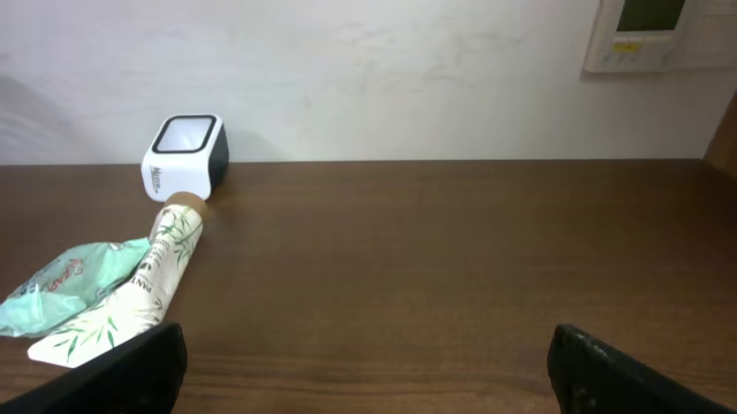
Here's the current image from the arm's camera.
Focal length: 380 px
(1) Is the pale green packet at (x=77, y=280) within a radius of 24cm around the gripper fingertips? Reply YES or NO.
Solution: NO
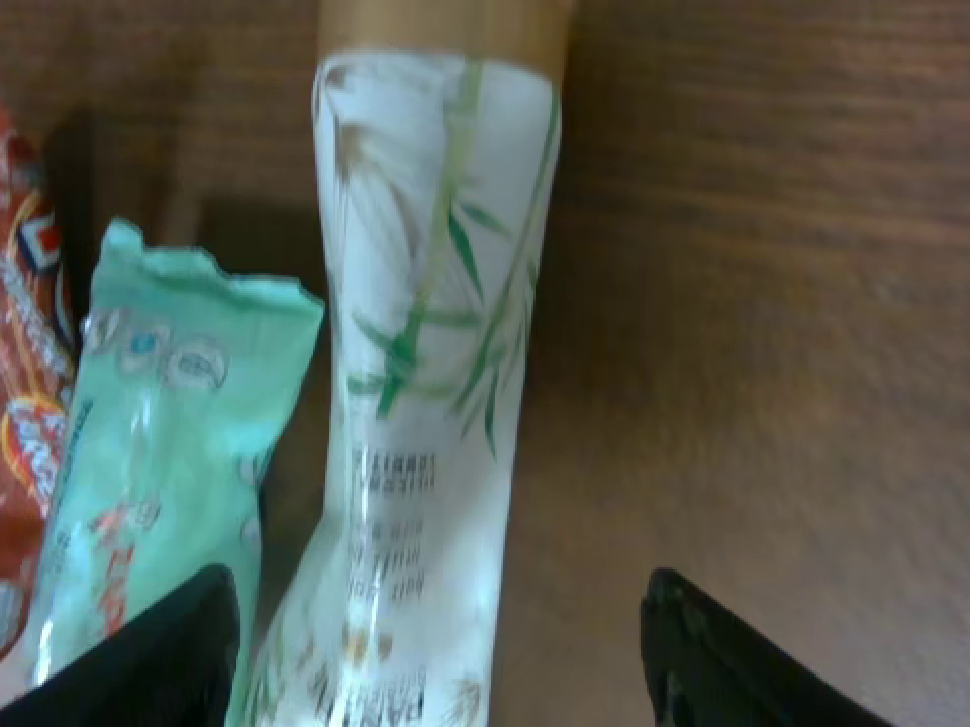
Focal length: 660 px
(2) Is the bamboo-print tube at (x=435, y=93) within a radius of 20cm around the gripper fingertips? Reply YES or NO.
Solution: YES
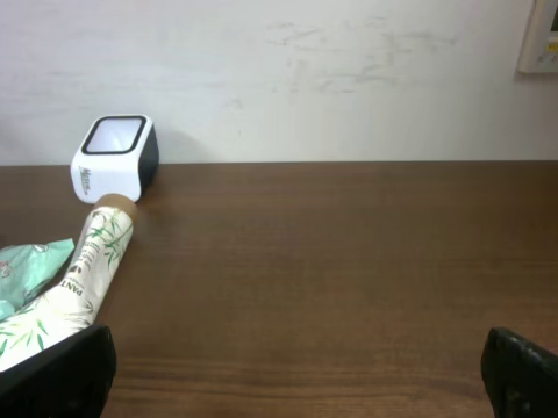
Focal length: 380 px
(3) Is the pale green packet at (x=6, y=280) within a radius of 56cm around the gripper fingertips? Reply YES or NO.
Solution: YES
